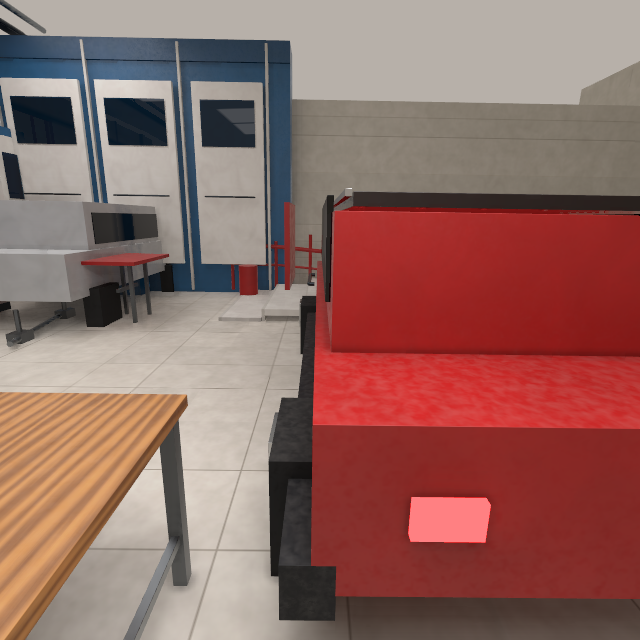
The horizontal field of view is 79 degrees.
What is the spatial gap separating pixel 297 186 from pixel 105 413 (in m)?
7.435

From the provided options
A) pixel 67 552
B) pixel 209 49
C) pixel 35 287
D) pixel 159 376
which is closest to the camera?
pixel 67 552

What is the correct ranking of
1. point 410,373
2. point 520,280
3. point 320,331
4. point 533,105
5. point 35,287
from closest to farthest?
point 410,373 → point 520,280 → point 320,331 → point 35,287 → point 533,105

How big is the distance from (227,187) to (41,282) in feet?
12.373

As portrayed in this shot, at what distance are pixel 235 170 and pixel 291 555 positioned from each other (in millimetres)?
7348

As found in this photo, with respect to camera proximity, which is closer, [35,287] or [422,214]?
[422,214]

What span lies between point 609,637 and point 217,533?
168.7 centimetres

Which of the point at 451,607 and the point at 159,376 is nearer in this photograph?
the point at 451,607

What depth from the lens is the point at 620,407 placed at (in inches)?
47.36

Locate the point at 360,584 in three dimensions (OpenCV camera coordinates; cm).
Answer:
(12.6, 82.4, 121.4)

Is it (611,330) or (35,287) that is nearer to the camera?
(611,330)

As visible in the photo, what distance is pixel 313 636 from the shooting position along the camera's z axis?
1474 mm

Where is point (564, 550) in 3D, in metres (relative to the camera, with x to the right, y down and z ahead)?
(0.743, 0.700, 1.184)

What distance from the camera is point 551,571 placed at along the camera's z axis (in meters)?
1.204

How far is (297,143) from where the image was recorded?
7916 millimetres

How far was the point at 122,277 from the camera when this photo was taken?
606.0 centimetres

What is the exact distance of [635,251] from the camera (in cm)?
155.2

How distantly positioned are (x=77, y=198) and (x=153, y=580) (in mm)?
8111

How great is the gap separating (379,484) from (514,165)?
28.589 feet

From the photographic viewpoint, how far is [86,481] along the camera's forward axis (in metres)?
1.027

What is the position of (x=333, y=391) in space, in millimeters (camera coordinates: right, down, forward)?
(44, 235, 1282)

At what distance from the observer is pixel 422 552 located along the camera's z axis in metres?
1.184

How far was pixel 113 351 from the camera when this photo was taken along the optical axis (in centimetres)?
451.6
